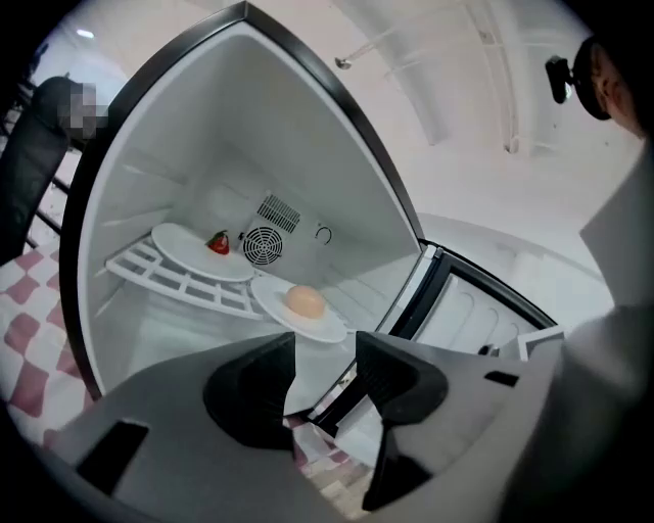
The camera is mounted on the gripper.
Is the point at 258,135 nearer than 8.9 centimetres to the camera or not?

nope

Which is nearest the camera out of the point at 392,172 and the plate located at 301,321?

the point at 392,172

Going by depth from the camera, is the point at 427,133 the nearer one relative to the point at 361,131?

nope

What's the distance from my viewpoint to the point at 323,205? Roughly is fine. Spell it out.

twenty-nine centimetres

